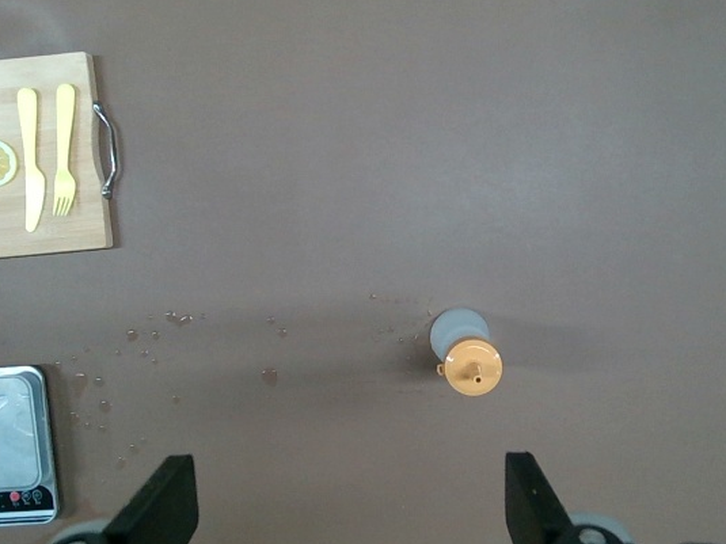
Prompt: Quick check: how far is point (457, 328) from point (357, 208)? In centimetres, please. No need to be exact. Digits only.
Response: 19

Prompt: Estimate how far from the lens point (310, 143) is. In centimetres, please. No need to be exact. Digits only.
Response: 64

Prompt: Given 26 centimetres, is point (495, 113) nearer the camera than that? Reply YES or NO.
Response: NO

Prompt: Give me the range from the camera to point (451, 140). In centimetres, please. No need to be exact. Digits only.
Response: 62

